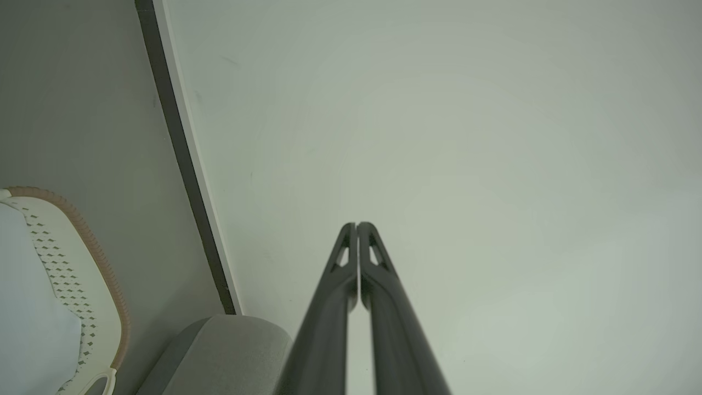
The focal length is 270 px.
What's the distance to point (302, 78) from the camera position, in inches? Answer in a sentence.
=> Point (302, 78) sits 24.3in from the camera.
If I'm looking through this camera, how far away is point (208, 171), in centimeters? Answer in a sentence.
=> The estimated depth of point (208, 171) from the camera is 73.6cm.
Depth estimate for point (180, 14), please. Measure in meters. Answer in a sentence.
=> Measured from the camera, point (180, 14) is 0.562m away.
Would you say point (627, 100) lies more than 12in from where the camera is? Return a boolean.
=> True
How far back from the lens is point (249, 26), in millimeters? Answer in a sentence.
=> The camera is separated from point (249, 26) by 571mm.
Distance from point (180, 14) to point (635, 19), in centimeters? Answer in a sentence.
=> Taking depth into account, point (635, 19) and point (180, 14) are 98.9cm apart.
